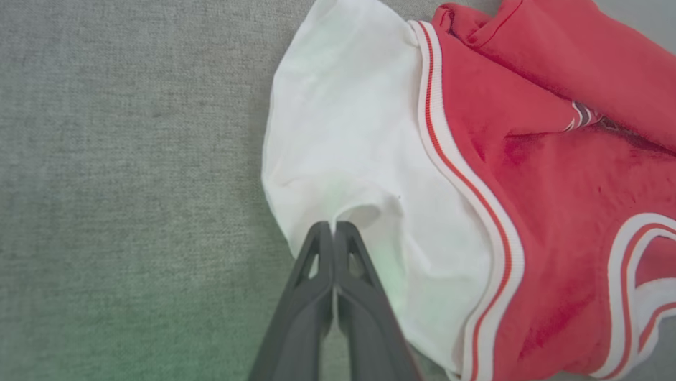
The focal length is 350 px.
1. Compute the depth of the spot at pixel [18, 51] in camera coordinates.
11.4 centimetres
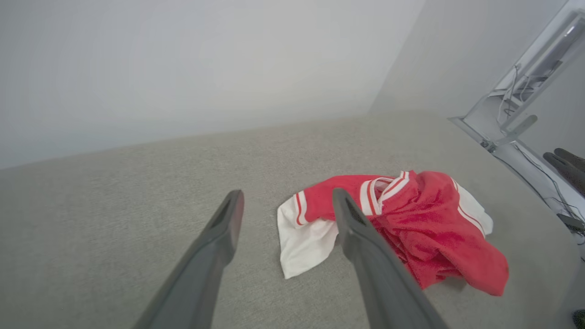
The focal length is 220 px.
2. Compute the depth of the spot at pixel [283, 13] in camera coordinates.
43.5 centimetres
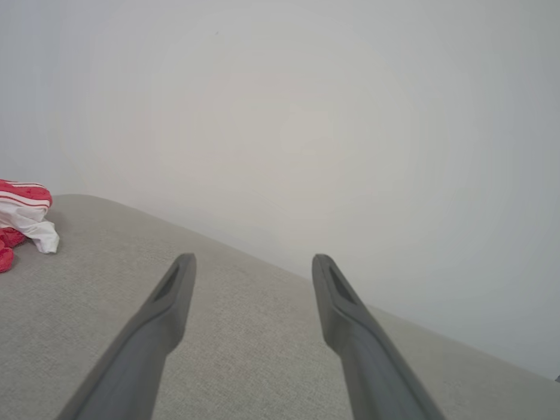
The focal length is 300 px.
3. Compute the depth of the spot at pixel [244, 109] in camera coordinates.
56.0 centimetres
